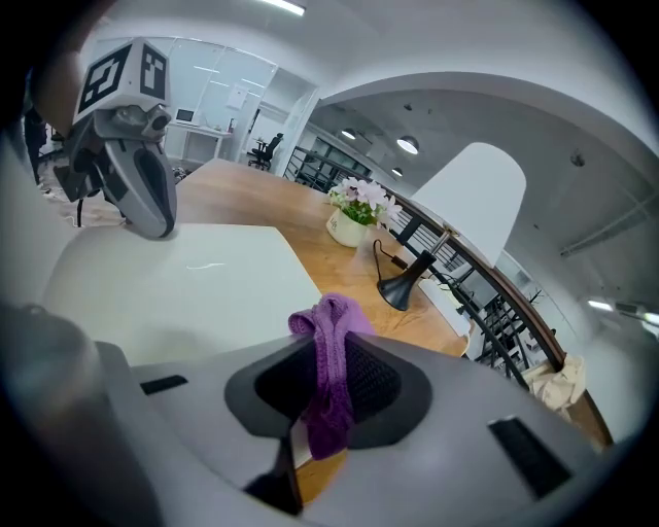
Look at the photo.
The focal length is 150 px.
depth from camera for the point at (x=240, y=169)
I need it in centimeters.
56.2
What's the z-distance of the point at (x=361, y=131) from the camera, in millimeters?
4155
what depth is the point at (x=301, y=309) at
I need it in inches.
5.5
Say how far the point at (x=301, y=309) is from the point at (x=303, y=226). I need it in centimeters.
31.0
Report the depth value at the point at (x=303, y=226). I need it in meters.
0.413
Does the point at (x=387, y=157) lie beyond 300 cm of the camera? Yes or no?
yes
